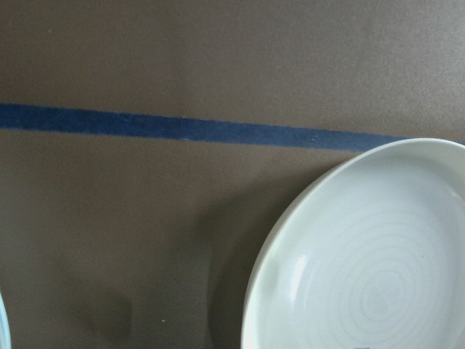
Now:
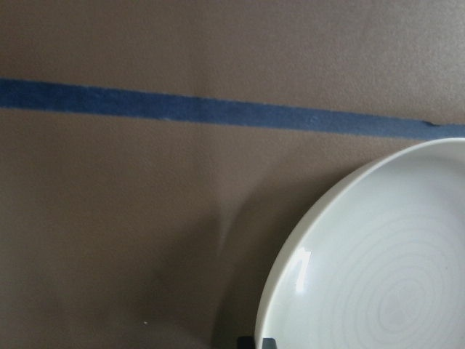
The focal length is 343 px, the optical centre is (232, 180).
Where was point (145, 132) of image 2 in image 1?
[169, 152]
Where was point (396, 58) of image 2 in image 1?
[388, 84]
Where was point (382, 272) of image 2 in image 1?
[378, 275]
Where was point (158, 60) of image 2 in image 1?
[180, 90]
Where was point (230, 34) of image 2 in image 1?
[242, 67]
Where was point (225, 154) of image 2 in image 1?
[237, 170]
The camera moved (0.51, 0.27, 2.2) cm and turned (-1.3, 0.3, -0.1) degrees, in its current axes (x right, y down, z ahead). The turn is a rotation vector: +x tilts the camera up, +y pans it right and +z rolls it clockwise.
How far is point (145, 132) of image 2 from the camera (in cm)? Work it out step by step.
Match in image 1: (169, 152)
Lens distortion: small
Corrected for the turn = (169, 152) rotated by (1.3, -0.3, 0.1) degrees = (167, 144)
Parallax in x = 167 − 145 = 22 px
Pixels from centre = 167 − 232 = -65 px
Depth = (focal length × move right − pixels from centre × move ahead) ÷ parallax = (343 × 0.51 − (-65) × 2.2) ÷ 22 = (174.93 − (-143)) ÷ 22 = 317.93 ÷ 22 = 14.5 cm
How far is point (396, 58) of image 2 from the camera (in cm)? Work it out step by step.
Match in image 1: (388, 84)
Lens distortion: small
Corrected for the turn = (388, 84) rotated by (1.3, -0.3, 0.1) degrees = (387, 76)
Parallax in y = 76 − 58 = 18 px
Pixels from centre = 76 − 180 = -104 px
Depth = (focal length × move down − pixels from centre × move ahead) ÷ parallax = (343 × 0.27 − (-104) × 2.2) ÷ 18 = (92.61 − (-228.8)) ÷ 18 = 321.41 ÷ 18 = 17.9 cm
